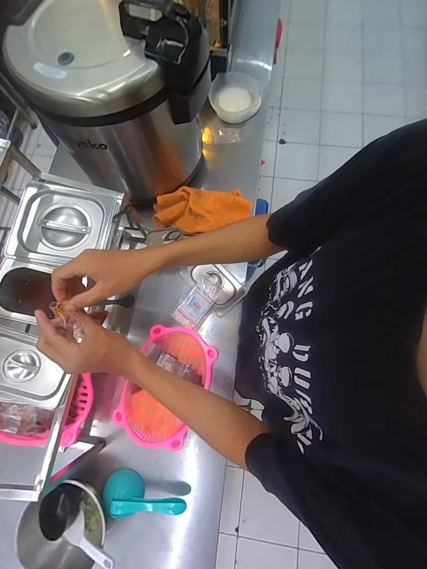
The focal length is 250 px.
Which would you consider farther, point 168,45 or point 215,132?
point 215,132

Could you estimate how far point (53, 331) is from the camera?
342 millimetres

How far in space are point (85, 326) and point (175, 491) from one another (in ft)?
1.778

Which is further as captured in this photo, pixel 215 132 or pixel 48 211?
pixel 215 132

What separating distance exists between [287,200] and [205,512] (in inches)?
69.63

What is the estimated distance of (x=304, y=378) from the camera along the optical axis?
300 millimetres

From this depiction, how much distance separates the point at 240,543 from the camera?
130.5 centimetres

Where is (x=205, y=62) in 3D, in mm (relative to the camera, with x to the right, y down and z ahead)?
(-14, -419, 480)

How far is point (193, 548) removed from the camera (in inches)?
23.07

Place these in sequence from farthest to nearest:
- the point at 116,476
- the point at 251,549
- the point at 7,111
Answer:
the point at 7,111 → the point at 251,549 → the point at 116,476

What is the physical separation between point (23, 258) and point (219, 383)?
0.529 metres

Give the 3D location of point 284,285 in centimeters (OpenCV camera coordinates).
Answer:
(11.5, 0.2, 41.0)

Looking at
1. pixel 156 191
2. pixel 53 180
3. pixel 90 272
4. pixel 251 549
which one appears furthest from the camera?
pixel 251 549

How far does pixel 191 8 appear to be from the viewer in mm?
810

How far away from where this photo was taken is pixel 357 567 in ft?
0.684

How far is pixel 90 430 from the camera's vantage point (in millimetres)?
667

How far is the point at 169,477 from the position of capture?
0.640m

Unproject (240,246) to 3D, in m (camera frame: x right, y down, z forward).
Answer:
(0.047, -0.065, 0.437)

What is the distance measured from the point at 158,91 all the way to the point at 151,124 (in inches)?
5.73

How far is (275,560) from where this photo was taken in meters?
1.282

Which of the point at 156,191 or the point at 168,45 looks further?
the point at 156,191

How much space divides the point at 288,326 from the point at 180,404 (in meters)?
0.201

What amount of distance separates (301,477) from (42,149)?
8.579ft
